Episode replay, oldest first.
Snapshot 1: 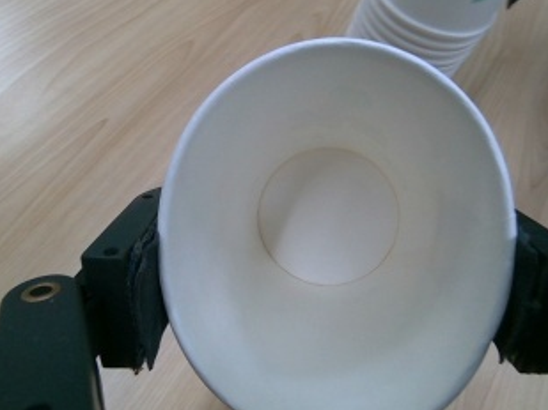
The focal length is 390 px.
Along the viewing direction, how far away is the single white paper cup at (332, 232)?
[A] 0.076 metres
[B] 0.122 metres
B
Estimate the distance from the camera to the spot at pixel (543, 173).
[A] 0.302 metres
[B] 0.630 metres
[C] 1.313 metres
A
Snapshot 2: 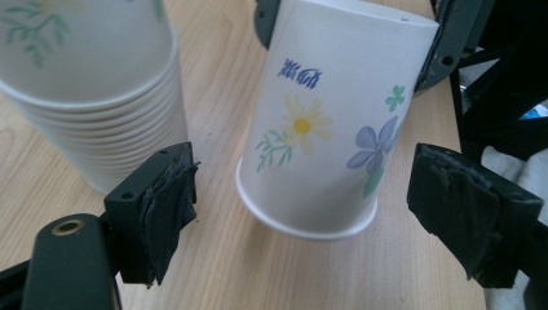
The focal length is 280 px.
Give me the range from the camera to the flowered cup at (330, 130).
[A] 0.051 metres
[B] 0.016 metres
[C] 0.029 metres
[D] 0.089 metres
D
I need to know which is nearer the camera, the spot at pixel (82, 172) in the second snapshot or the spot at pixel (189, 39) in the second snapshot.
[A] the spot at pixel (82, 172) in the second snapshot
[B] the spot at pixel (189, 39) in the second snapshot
A
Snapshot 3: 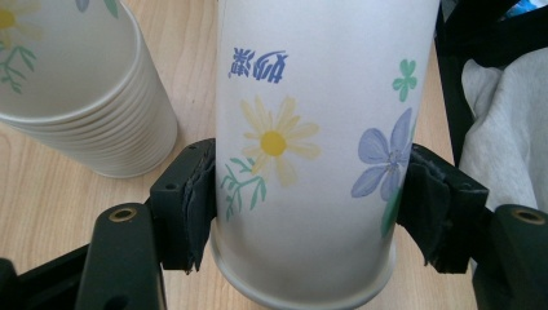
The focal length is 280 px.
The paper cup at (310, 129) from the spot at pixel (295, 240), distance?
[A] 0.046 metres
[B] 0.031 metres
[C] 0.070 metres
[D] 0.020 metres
B
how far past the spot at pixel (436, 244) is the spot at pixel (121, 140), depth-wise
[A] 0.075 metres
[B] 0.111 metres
A
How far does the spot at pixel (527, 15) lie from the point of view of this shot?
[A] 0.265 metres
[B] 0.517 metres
A
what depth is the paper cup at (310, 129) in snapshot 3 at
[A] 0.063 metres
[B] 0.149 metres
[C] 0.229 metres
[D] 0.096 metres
A
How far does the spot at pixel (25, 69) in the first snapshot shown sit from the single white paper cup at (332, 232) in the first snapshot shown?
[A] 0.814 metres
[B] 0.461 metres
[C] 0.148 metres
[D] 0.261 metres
D
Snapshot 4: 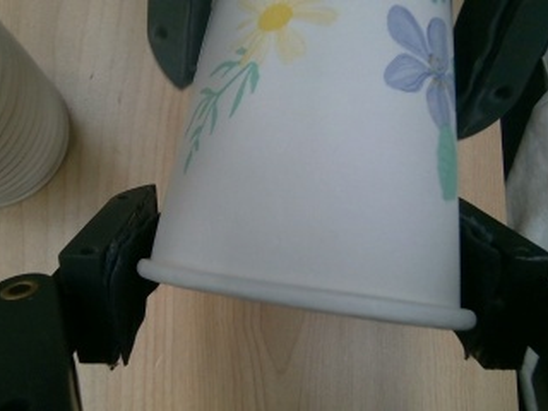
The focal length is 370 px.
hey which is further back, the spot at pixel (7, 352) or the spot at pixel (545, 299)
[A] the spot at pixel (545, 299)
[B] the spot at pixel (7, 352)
A
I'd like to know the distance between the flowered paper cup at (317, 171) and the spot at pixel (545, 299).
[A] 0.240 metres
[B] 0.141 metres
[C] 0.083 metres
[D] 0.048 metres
D
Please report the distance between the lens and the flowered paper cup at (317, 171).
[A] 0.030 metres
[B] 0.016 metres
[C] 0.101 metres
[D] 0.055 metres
D
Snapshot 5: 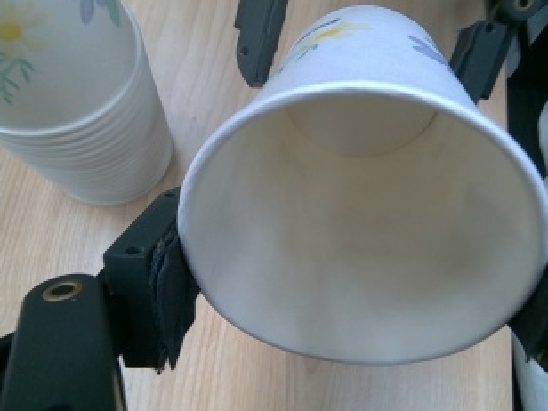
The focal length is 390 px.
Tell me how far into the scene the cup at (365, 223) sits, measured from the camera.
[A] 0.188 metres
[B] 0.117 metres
B
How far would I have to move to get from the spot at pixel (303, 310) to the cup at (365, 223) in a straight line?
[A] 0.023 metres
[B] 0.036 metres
B
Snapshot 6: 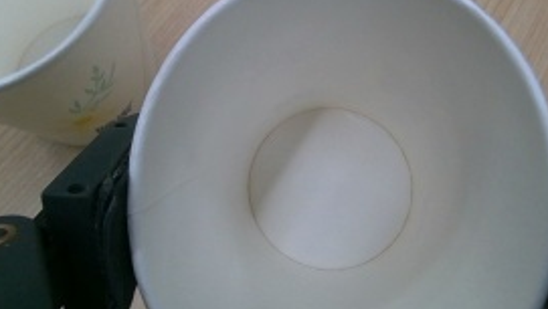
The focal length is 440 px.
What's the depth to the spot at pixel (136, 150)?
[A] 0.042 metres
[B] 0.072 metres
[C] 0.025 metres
B
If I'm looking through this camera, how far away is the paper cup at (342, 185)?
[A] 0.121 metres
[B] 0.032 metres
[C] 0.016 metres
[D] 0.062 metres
A
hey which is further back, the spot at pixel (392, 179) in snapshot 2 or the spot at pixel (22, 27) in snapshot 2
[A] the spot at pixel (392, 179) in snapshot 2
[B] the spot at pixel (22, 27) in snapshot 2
A
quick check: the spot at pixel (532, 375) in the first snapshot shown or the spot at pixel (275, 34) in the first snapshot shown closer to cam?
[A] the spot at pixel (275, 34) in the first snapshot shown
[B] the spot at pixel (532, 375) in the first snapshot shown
B
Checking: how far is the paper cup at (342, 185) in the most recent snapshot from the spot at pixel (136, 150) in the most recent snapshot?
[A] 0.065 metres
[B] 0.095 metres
A
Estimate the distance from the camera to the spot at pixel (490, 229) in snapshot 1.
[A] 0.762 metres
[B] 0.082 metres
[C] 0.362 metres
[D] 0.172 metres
B
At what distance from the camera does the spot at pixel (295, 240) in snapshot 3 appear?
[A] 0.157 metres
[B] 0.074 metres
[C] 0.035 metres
B
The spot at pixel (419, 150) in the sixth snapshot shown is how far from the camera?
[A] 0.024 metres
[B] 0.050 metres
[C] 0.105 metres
C
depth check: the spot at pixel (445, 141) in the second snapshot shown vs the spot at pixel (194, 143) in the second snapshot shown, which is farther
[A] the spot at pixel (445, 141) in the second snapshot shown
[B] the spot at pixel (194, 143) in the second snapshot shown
A
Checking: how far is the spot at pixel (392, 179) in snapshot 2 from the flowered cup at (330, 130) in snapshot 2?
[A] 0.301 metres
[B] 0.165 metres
B
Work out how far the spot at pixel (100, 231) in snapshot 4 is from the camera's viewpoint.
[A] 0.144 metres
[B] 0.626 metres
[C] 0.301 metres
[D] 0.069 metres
D
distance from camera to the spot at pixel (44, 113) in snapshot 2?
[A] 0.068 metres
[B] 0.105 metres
B
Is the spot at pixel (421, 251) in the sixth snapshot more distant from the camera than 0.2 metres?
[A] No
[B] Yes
A
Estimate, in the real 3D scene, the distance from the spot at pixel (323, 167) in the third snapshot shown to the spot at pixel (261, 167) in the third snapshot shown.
0.015 metres
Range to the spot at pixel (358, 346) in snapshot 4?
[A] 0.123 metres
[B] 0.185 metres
B
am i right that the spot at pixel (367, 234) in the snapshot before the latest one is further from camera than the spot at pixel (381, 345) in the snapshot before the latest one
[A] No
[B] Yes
B
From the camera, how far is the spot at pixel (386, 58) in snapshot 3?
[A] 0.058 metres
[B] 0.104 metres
A
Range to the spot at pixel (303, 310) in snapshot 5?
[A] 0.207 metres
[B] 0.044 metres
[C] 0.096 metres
C
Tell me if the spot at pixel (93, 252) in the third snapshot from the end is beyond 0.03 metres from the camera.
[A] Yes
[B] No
A
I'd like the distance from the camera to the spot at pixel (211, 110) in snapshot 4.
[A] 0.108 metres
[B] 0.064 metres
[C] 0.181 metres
B
